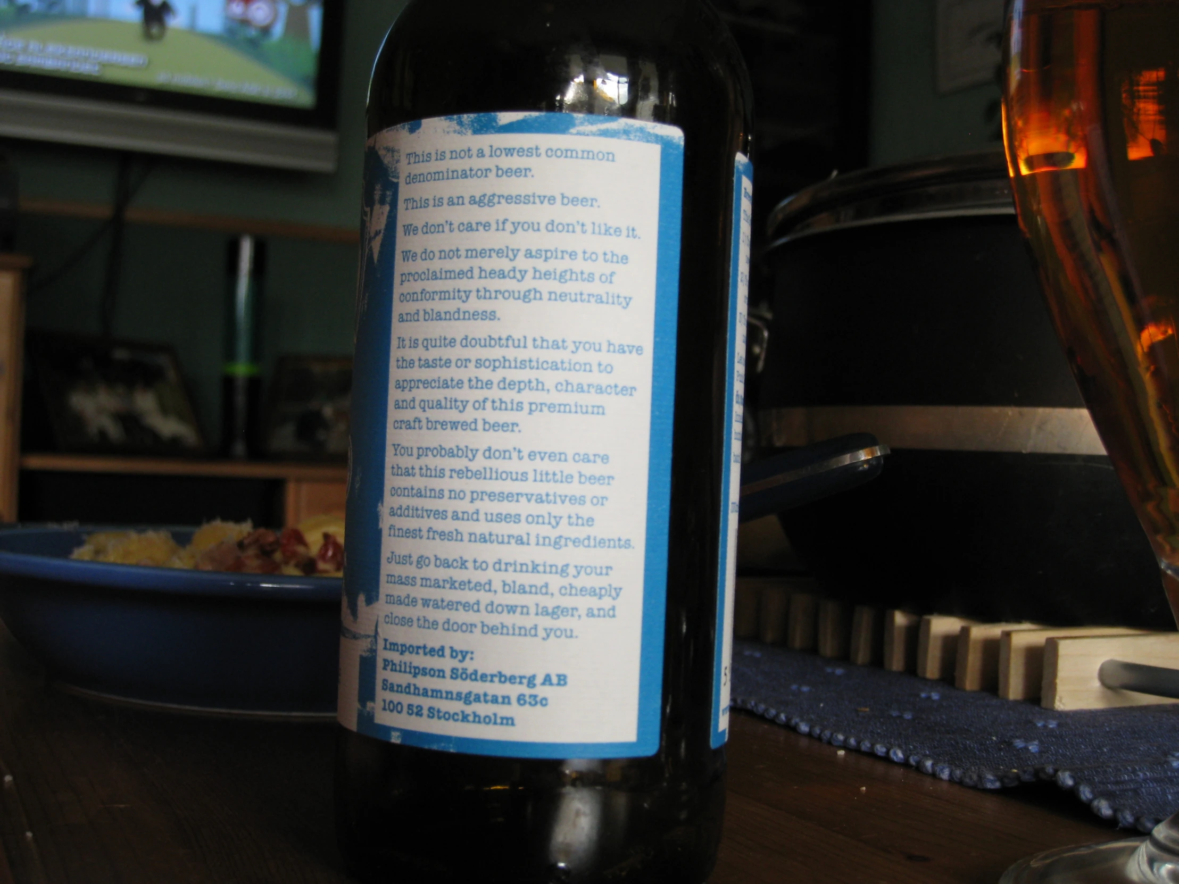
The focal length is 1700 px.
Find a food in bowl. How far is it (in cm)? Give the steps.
Pixel: (230, 547)
Endpoints: (69, 554), (343, 547)
Size in the image = √((343 - 69)² + (554 - 547)²) = 274 px
Physical size ≈ 11.5 cm
Depth = focal length × physical size / size in the image = 1700 × 11.5 / 274 = 71.4 cm
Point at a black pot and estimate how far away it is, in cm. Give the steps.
Pixel: (942, 406)
Endpoints: (836, 179), (1045, 621)
Size in the image = √((1045 - 836)² + (621 - 179)²) = 489 px
Physical size ≈ 20.4 cm
Depth = focal length × physical size / size in the image = 1700 × 20.4 / 489 = 70.9 cm
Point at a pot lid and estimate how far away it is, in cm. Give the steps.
Pixel: (897, 196)
Endpoints: (770, 217), (1006, 177)
Size in the image = √((1006 - 770)² + (217 - 177)²) = 239 px
Physical size ≈ 10.2 cm
Depth = focal length × physical size / size in the image = 1700 × 10.2 / 239 = 72.6 cm
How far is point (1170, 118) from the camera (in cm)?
46.0
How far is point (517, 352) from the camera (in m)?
0.476
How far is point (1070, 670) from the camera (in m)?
0.656
